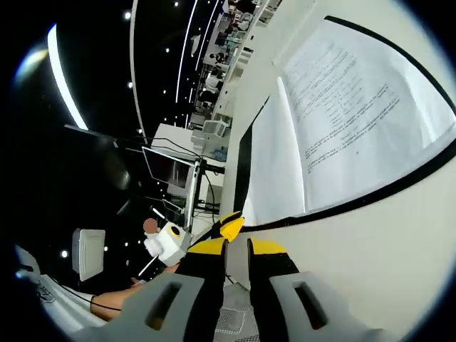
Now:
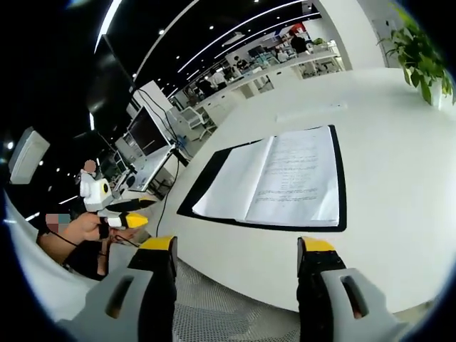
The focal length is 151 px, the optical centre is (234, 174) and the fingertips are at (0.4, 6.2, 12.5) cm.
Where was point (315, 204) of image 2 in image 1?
[408, 110]
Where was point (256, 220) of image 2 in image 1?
[325, 203]
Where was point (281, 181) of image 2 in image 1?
[326, 115]
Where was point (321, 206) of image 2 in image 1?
[420, 109]
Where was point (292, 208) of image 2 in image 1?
[374, 145]
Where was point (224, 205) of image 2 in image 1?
[272, 201]
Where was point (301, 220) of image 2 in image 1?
[405, 160]
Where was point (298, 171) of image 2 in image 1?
[339, 83]
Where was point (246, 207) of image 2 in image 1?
[300, 188]
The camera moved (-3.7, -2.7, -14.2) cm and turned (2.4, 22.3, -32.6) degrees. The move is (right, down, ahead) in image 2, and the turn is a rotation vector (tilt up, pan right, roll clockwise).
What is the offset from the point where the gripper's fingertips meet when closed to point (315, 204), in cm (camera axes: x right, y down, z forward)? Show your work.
In image 1: (408, 110)
Lens distortion: too large to triangulate
Depth ≈ 23.3 cm
Right of the camera ≈ 14.3 cm
Down from the camera ≈ 5.3 cm
From the fingertips = (right, down, depth) - fingertips = (14.3, 5.3, 23.3) - (0.4, 6.2, 12.5) = (13.9, -0.9, 10.8) cm
Between the fingers? no
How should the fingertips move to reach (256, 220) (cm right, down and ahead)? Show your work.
In image 1: (325, 203)
Lens distortion: too large to triangulate
Depth ≈ 28.6 cm
Right of the camera ≈ 4.5 cm
Down from the camera ≈ 9.1 cm
From the fingertips = (right, down, depth) - fingertips = (4.5, 9.1, 28.6) - (0.4, 6.2, 12.5) = (4.1, 2.9, 16.1) cm
Between the fingers? no
